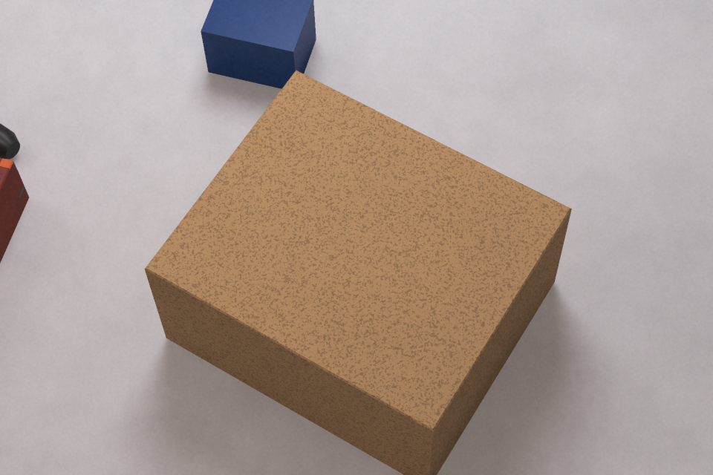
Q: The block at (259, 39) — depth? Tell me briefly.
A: Close to 88.0 cm.
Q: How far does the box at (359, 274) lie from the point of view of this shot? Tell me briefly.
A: Approximately 75.2 cm.
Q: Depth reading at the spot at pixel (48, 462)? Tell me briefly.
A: Roughly 79.9 cm from the viewpoint.
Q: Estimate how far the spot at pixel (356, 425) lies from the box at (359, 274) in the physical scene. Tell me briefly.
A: About 8.2 cm apart.
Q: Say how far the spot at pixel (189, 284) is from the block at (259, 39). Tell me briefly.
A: Around 19.5 cm, point to point.
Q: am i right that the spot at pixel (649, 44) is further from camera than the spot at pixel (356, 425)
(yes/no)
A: yes
